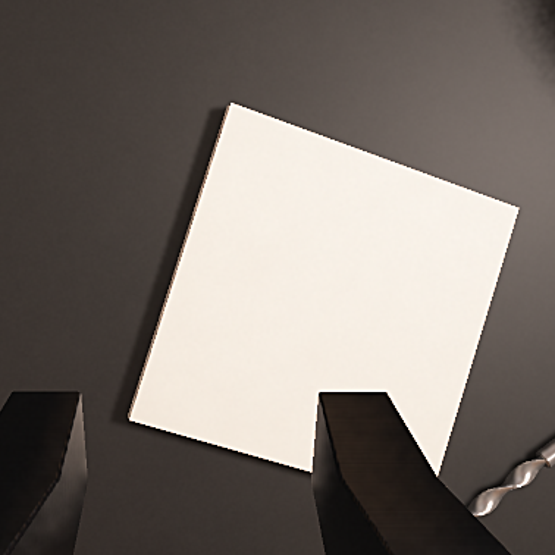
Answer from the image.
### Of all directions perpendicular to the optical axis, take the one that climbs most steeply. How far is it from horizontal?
15°

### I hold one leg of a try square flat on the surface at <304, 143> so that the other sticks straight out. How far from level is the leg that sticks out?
90°

